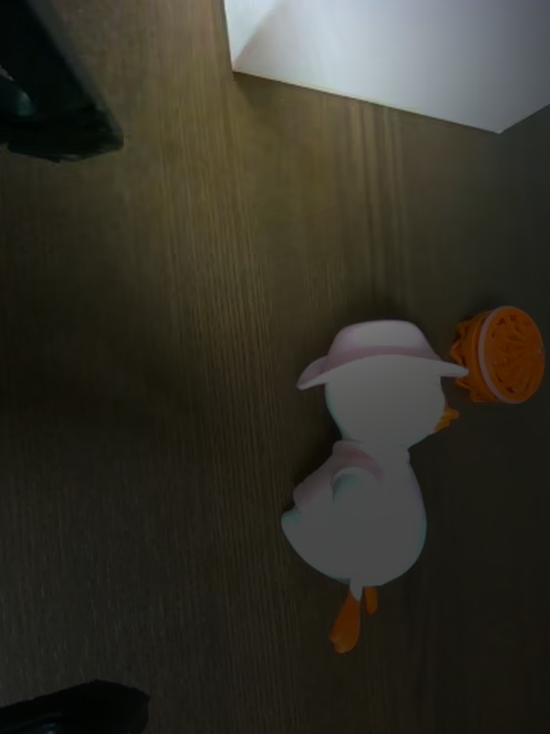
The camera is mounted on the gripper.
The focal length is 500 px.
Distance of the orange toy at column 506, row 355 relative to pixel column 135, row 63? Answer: Approximately 216 millimetres
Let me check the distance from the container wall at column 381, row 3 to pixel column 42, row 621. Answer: Approximately 250 millimetres
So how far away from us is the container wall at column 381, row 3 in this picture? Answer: Approximately 190 millimetres
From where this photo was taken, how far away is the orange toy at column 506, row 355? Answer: Approximately 259 millimetres
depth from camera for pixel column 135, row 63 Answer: Approximately 197 millimetres
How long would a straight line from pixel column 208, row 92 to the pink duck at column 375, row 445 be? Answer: Approximately 161 millimetres
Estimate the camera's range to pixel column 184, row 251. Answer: Approximately 199 millimetres
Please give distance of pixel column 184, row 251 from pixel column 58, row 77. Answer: Approximately 124 millimetres
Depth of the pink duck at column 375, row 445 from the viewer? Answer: Approximately 191 millimetres
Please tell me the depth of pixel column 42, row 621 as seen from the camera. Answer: Approximately 160 millimetres
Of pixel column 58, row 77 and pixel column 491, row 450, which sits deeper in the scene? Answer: Pixel column 491, row 450
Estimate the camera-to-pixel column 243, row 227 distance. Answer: Approximately 214 millimetres
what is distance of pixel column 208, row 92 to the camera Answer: Approximately 212 millimetres
